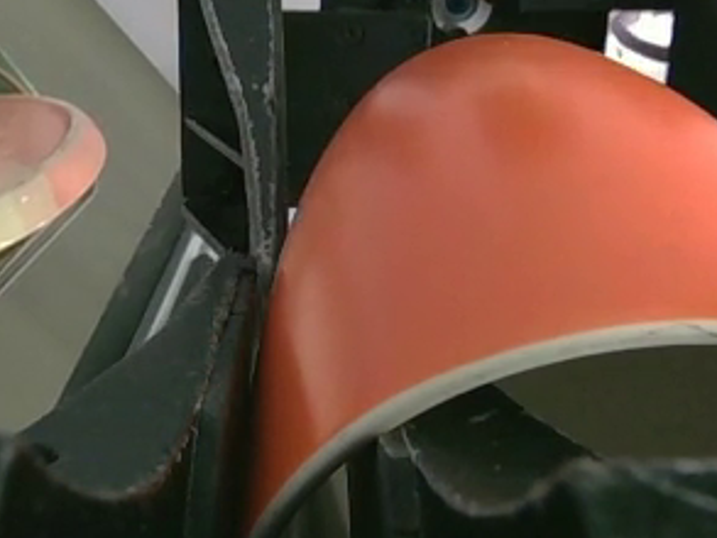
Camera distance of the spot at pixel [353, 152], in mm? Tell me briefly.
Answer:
The distance between the lens and the spot at pixel [353, 152] is 127 millimetres.
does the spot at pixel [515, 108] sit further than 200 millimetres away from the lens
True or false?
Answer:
False.
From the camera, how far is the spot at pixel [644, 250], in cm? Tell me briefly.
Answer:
From the viewpoint of this photo, the spot at pixel [644, 250] is 8.3 centimetres away.
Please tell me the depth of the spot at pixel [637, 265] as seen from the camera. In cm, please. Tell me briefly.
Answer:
From where the picture was taken, the spot at pixel [637, 265] is about 8.1 centimetres away.
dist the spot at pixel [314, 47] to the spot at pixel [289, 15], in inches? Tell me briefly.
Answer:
The spot at pixel [314, 47] and the spot at pixel [289, 15] are 0.4 inches apart.
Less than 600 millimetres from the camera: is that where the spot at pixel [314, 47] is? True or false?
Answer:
True.
